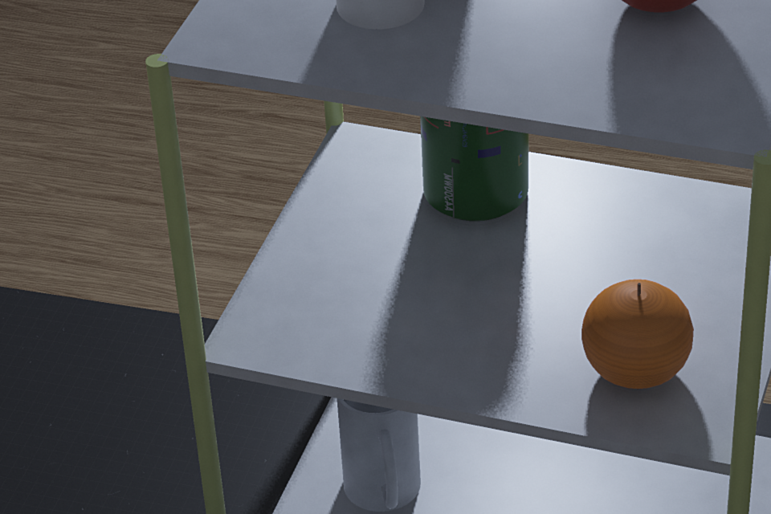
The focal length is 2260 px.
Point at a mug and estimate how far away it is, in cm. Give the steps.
Location: (378, 455)
Opposite edges: (342, 455), (419, 452)
Span in the image = sqrt((419 - 342)^2 + (455 - 452)^2) = 77 px
Actual span ≈ 6.4 cm
Depth = focal length * actual span / span in the image = 2260 * 6.4 / 77 = 187.8 cm
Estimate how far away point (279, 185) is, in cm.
344.1
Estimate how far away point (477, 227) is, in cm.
177.5
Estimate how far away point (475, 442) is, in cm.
197.1
